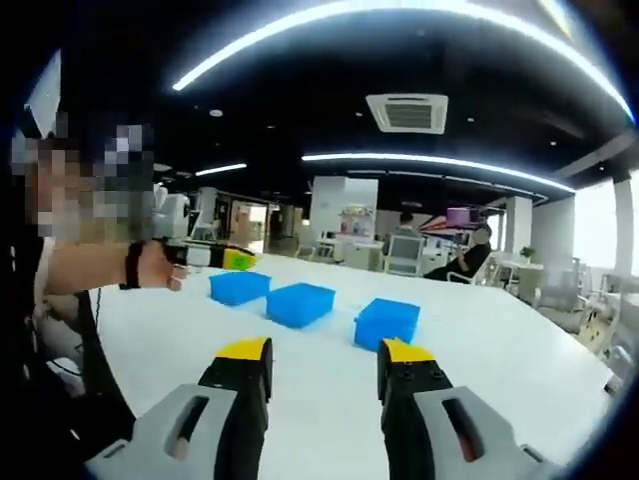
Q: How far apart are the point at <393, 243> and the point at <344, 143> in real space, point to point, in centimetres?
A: 201.5 centimetres
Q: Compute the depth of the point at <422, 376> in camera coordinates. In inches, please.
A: 2.6 inches
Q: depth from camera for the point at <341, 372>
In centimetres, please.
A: 28.7 centimetres
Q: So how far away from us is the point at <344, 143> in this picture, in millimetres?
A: 3459 millimetres
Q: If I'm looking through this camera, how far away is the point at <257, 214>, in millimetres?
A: 4475 millimetres
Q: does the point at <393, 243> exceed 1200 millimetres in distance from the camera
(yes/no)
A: Yes
